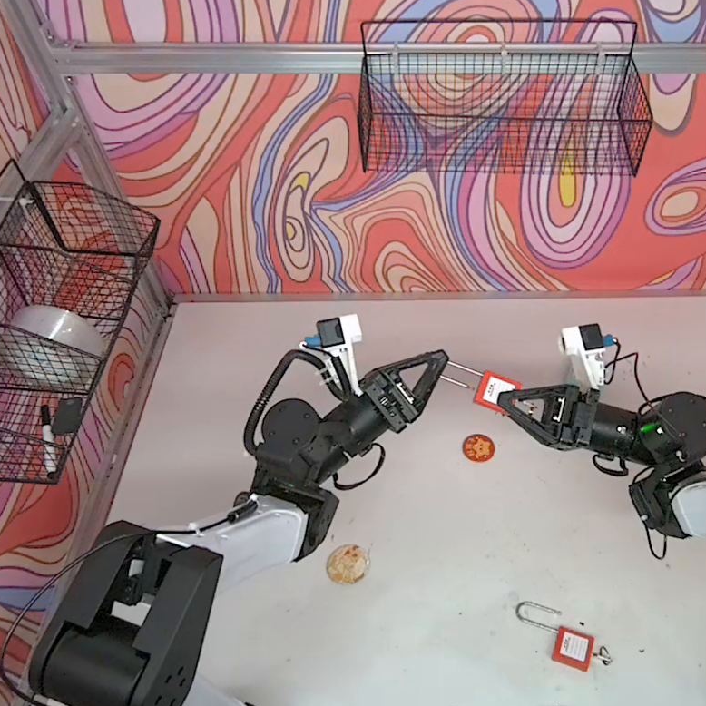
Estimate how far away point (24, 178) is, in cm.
82.7
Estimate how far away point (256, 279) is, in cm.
124.4
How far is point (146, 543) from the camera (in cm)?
50.0
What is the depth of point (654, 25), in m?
0.927
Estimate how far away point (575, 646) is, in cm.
81.9
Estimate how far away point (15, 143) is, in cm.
86.5
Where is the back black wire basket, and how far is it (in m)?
(544, 97), 1.004 m
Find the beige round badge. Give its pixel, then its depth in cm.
(347, 564), 89.8 cm
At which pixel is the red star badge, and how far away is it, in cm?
(479, 448), 102.3 cm
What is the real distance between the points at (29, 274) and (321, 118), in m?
0.466
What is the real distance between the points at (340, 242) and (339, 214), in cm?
5.8
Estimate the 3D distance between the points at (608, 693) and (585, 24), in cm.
88.1
